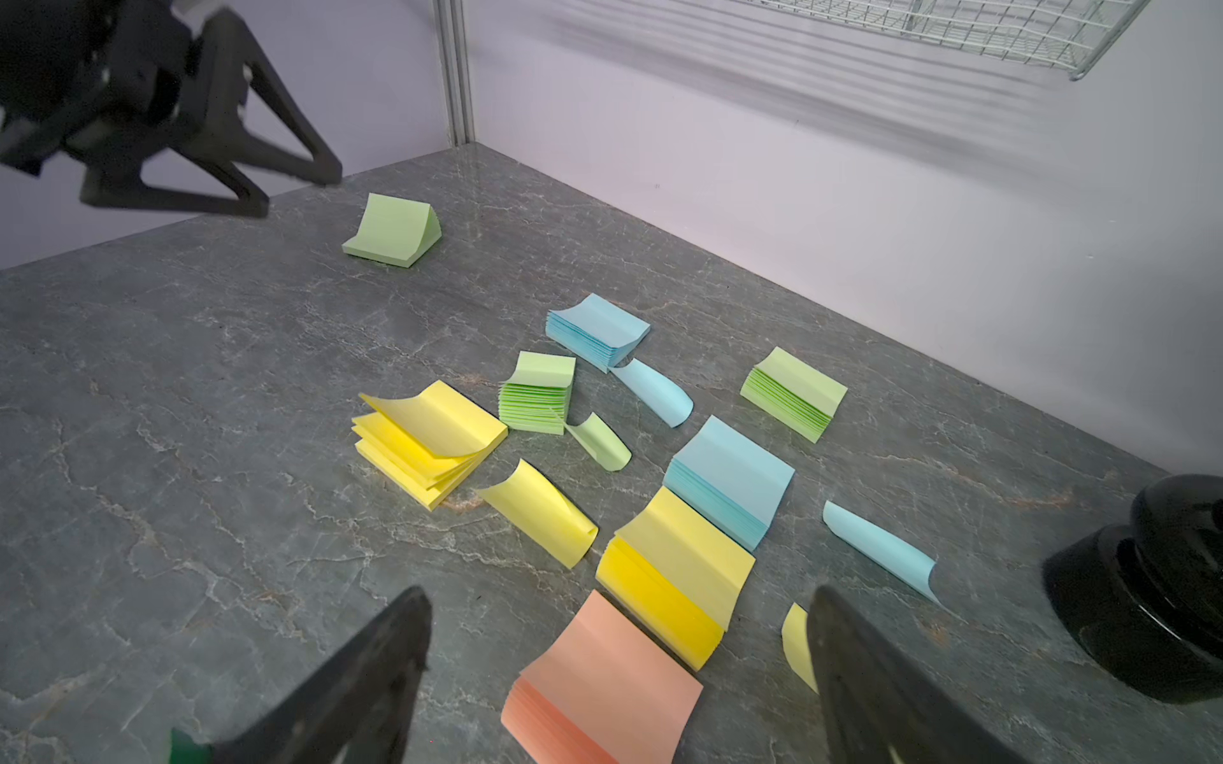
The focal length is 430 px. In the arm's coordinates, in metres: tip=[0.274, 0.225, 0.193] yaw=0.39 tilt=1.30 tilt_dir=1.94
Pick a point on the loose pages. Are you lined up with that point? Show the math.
Loose pages: pixel (539, 513)
Where the gripper would land, going straight down: (584, 745)
Error right in the picture ~ -0.038 m
Error up in the picture ~ 0.124 m
Picture right, in the arm's axes = (cos(yaw), sin(yaw)) = (cos(0.39), sin(0.39)) = (0.925, 0.380)
Picture up, in the arm's axes = (-sin(yaw), cos(yaw)) = (-0.380, 0.925)
Move = error right * picture right + error up * picture up = -0.038 * (0.925, 0.380) + 0.124 * (-0.380, 0.925) = (-0.082, 0.100) m
New position = tip + move = (0.274, 0.225) + (-0.082, 0.100) = (0.192, 0.325) m
Length of the move = sqrt((-0.082)**2 + 0.100**2) = 0.129 m
Lined up (within 0.02 m)? 0.129 >= 0.02, so no
